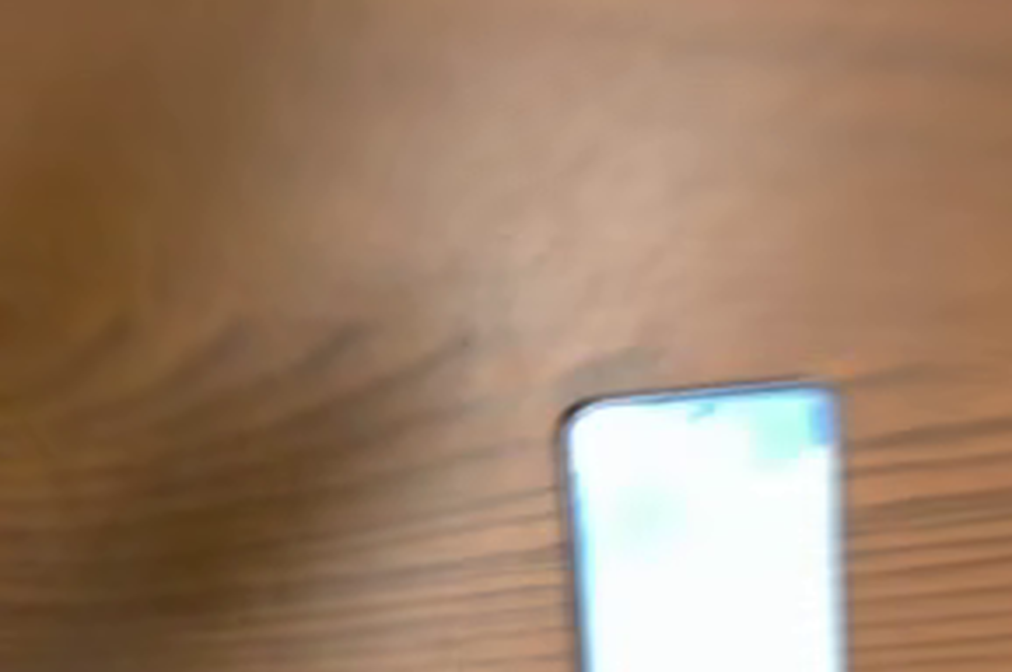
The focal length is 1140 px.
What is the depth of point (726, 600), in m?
0.32
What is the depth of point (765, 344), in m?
0.32
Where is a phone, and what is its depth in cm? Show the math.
Position in the image: (698, 467)
Edge pixels: (582, 667), (837, 646)
Size in the image = sqrt((837 - 582)**2 + (667 - 646)**2) = 256 px
Real size ~ 7.4 cm
Distance from the camera = focal length * real size / size in the image = 1140 * 7.4 / 256 = 33.0 cm
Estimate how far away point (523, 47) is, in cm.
30.5
